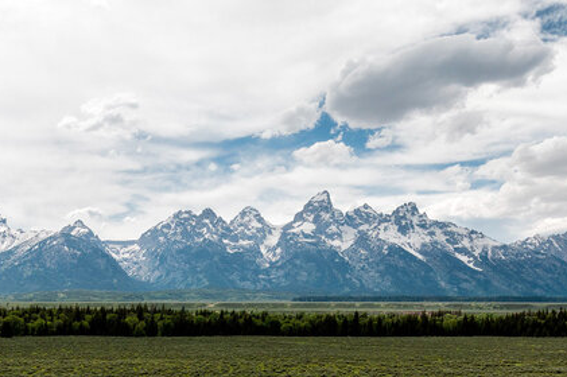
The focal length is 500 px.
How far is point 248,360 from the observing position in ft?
216

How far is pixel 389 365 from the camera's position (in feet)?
205

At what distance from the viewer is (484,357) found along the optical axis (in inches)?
2832

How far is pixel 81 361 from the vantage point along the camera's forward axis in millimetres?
63015
